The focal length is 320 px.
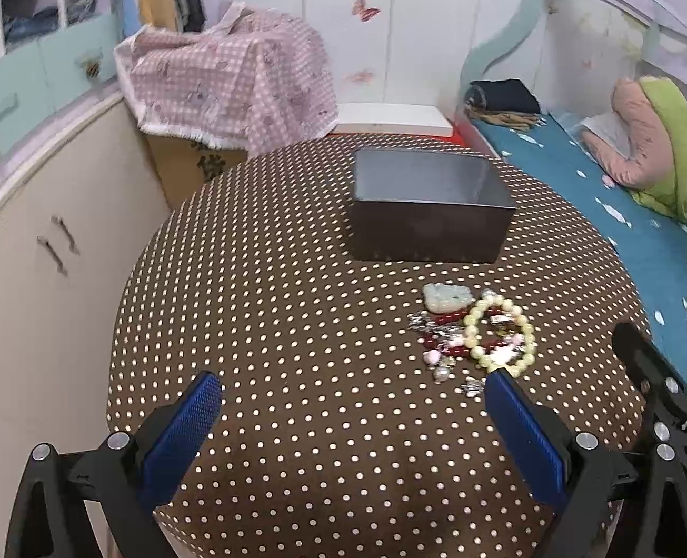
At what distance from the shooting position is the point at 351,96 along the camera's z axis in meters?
1.460

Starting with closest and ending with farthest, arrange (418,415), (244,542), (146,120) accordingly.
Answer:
(244,542)
(418,415)
(146,120)

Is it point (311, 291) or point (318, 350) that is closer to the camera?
point (318, 350)

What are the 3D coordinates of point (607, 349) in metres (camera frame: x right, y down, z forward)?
(0.248, 0.066, 0.227)

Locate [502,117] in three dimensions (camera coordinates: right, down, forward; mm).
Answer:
(709, -731, 1211)

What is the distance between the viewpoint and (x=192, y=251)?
12.38 inches

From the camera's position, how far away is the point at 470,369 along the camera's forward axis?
0.227 m

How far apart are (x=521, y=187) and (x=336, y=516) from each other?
44.5cm

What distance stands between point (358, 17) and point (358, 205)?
1.453 m

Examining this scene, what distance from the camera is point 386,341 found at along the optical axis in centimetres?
24.7

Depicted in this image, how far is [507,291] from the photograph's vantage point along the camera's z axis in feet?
0.907

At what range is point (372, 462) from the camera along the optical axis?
18.5 cm

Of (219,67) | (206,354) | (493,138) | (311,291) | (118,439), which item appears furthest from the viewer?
(493,138)

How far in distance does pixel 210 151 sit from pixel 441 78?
118.3cm

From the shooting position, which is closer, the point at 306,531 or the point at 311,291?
the point at 306,531

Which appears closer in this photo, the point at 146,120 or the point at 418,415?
the point at 418,415

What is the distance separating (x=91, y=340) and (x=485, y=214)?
913mm

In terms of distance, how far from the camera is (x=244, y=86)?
2.381ft

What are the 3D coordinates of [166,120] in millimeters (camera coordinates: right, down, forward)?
(-535, -474, 787)

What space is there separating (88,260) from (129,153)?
36.4 centimetres

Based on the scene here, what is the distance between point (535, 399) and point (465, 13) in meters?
1.664

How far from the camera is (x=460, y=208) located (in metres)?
0.253

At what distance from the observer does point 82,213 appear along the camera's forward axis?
62.9 centimetres
